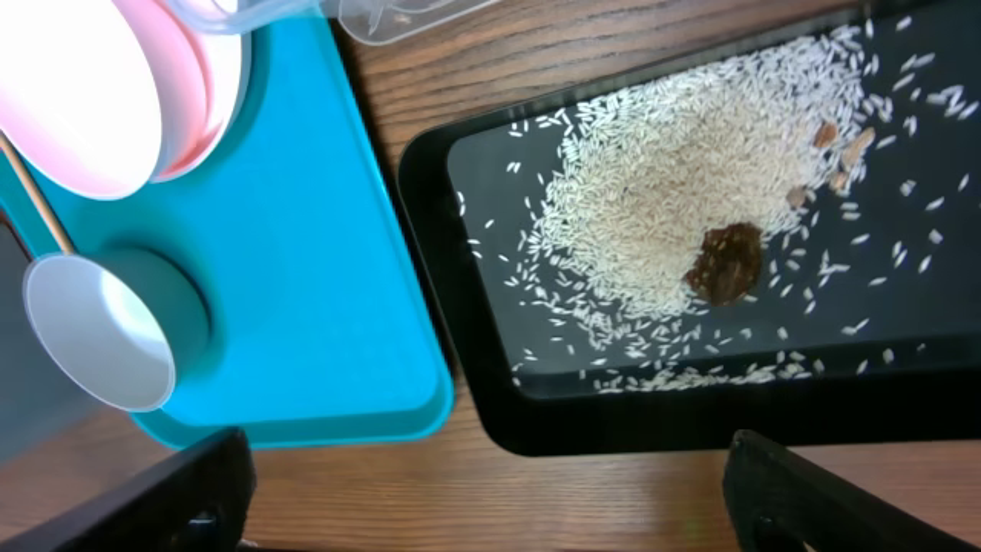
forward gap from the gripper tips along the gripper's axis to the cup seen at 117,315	25.4 centimeters
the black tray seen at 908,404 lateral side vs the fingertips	right
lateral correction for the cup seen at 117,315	left
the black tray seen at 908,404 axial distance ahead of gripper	12.0 centimeters
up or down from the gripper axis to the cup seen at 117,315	down
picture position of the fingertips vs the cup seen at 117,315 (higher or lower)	lower
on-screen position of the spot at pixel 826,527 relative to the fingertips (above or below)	below
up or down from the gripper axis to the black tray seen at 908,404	down
